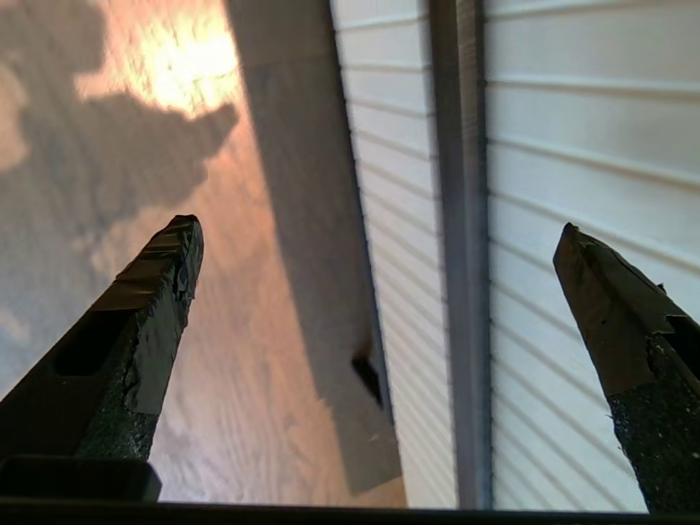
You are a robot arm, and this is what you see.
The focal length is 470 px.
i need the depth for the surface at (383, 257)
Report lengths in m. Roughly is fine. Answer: Maybe 0.34 metres.
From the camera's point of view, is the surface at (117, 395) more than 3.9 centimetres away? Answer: yes
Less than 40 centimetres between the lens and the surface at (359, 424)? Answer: no
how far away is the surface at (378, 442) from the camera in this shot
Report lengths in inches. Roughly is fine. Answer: I'd say 24 inches.
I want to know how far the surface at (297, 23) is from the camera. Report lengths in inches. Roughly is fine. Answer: Depth: 15 inches.
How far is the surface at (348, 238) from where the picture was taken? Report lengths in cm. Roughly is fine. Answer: About 49 centimetres.
